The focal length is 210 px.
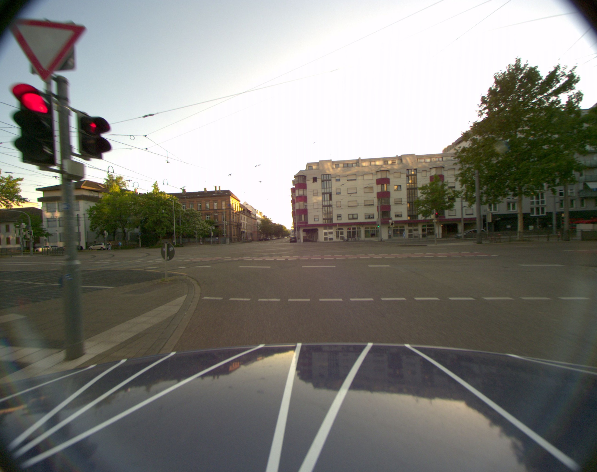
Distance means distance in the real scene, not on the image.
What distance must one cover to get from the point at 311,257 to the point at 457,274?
8263 millimetres

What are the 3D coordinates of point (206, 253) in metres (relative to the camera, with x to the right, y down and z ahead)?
(-9.44, 1.53, 21.27)

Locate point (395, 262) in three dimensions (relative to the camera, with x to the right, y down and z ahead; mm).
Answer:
(5146, 1295, 11274)

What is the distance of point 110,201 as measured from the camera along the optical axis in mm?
42904

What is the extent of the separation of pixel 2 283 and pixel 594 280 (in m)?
21.4

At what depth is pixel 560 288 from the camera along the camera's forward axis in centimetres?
573

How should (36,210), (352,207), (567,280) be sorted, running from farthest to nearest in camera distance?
(36,210), (352,207), (567,280)

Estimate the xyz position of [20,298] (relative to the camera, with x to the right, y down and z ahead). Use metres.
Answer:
(-8.09, 1.73, 6.07)

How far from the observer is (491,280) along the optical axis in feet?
22.4

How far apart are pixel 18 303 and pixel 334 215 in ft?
140

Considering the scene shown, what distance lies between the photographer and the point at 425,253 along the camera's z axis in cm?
1407

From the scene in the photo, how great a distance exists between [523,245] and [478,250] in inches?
243

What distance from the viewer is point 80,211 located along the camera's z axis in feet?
169

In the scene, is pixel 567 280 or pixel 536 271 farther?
pixel 536 271

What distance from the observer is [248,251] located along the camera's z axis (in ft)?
73.9

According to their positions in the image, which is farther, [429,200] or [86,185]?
[86,185]

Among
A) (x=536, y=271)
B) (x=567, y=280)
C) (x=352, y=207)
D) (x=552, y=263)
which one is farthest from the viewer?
(x=352, y=207)

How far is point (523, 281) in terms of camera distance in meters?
6.52

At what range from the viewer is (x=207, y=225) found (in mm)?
52655

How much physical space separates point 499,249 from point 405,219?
29.0 meters

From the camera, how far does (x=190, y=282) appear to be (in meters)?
7.31

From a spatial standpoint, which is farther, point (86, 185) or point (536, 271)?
point (86, 185)

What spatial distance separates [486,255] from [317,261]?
10012mm
